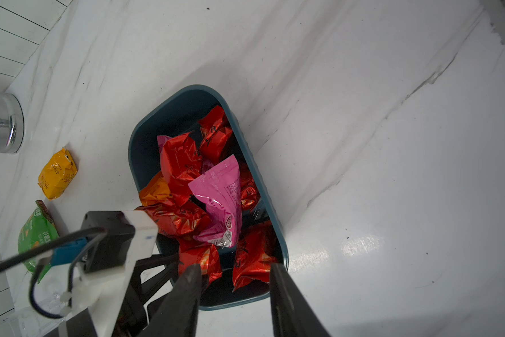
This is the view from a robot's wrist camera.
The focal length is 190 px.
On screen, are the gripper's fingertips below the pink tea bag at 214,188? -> Yes.
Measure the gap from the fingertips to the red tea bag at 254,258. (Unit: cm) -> I'd put it at 11.8 cm.
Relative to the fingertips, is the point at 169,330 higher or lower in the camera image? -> In the camera image, the point at 169,330 appears lower than the fingertips.
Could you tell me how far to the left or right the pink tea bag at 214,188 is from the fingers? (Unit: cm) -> It comes to 2.3 cm to the left.
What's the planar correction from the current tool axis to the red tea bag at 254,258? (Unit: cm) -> It's 1.8 cm to the right and 8.5 cm down in the gripper's frame.
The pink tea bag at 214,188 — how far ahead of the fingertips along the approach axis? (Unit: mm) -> 100 mm more.
